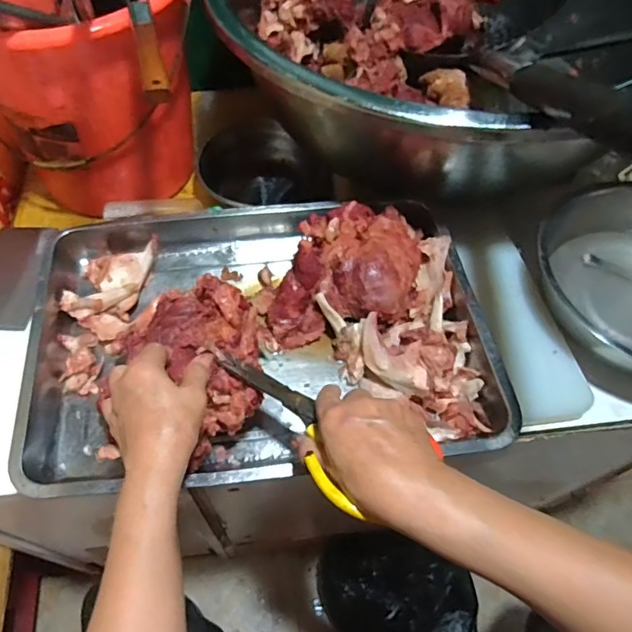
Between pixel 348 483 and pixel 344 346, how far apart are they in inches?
8.96

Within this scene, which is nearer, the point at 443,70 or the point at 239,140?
the point at 443,70

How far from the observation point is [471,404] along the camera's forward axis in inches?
20.31

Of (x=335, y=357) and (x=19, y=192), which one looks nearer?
(x=335, y=357)

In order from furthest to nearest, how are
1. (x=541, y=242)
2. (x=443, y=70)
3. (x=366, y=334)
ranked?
(x=443, y=70) → (x=541, y=242) → (x=366, y=334)

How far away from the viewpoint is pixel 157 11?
596mm

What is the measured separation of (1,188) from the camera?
2.710 ft

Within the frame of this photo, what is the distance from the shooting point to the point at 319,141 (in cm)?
67.7

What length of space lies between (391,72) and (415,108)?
245 millimetres

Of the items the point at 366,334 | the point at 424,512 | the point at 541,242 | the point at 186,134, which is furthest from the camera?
the point at 186,134

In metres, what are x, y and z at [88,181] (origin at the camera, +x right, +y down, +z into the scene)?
(-0.373, -0.217, 0.762)

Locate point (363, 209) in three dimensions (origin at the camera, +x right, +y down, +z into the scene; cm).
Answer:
(5.1, -12.1, 58.2)

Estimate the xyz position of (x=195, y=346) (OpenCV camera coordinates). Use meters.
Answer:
(-0.118, 0.031, 0.451)

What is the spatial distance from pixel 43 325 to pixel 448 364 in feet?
1.494

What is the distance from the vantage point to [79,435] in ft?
1.599

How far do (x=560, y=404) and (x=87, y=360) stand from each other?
1.773ft

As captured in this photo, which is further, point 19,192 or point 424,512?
point 19,192

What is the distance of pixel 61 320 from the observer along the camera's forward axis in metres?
0.548

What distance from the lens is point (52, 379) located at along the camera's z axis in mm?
507

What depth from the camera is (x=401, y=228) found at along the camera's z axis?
0.587m

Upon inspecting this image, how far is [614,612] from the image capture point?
28.8 cm

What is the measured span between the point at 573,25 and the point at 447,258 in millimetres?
625

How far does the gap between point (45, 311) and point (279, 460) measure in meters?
0.321
